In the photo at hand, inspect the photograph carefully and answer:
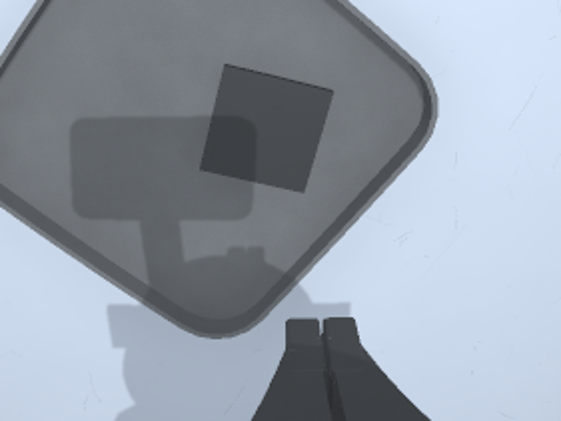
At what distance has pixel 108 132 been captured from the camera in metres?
0.277

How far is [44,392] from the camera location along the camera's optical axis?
339 mm

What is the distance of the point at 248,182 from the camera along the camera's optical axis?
291 millimetres

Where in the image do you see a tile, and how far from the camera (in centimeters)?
(266,128), 27.6 centimeters

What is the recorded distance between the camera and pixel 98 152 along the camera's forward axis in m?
0.281

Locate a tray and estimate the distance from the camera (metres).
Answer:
(146,94), 0.272 metres

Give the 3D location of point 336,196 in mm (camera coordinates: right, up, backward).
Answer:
(26, 6, -297)

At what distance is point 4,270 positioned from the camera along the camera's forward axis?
30.6 centimetres

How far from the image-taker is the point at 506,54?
27.6cm

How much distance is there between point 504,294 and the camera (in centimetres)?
32.9

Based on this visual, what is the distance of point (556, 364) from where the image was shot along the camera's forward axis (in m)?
0.353
